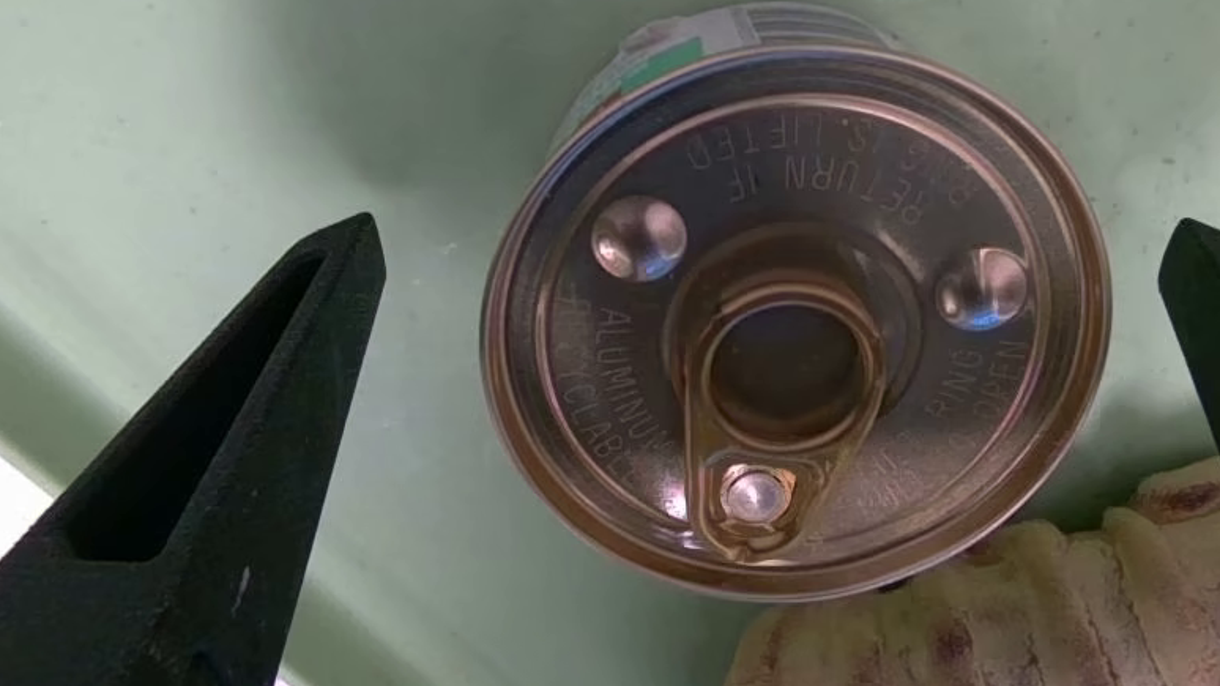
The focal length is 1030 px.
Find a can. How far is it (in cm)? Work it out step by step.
Pixel: (801, 297)
Endpoints: (536, 182), (1061, 456)
Size in the image = √((1061 - 536)² + (456 - 182)²) = 592 px
Real size ≈ 6.5 cm
Distance from the camera = focal length · real size / size in the image = 1030 · 6.5 / 592 = 11.3 cm
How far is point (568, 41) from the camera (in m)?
0.13
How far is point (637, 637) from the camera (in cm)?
17.3
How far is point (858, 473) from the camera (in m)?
0.12
